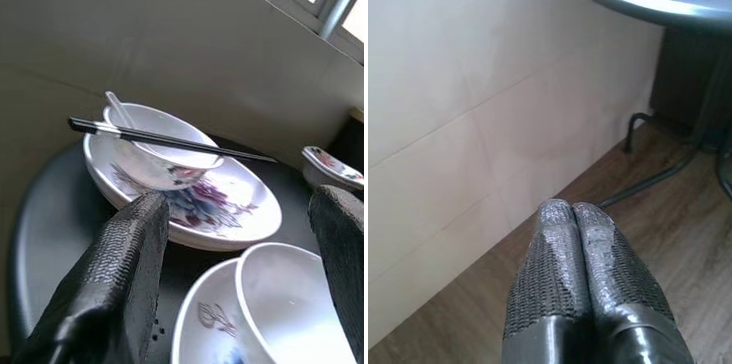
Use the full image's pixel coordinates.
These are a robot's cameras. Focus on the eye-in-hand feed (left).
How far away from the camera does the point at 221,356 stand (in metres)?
0.201

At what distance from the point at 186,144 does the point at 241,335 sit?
7.64 inches

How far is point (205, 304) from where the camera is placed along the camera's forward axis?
209mm

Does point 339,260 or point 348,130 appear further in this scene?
point 348,130

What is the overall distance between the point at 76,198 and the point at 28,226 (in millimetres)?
56

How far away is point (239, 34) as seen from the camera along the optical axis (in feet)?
1.788

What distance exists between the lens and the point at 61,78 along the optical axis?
486 millimetres

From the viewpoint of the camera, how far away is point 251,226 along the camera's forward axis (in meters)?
0.353

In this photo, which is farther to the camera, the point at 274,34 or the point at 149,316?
the point at 274,34

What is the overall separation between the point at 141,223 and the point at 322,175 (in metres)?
0.568

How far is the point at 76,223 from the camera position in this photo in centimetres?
27.8

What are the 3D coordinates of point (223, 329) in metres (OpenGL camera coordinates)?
(0.027, -0.095, -0.213)

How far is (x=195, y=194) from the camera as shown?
0.375 metres

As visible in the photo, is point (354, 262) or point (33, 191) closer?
point (354, 262)

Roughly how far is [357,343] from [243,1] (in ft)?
1.810

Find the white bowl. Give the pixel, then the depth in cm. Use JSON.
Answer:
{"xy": [292, 312], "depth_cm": 25.1}

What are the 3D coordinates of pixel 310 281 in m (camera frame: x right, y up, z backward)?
(0.103, -0.079, -0.258)

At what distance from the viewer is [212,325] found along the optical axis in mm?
208

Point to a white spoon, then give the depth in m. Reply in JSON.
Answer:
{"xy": [120, 108], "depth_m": 0.353}
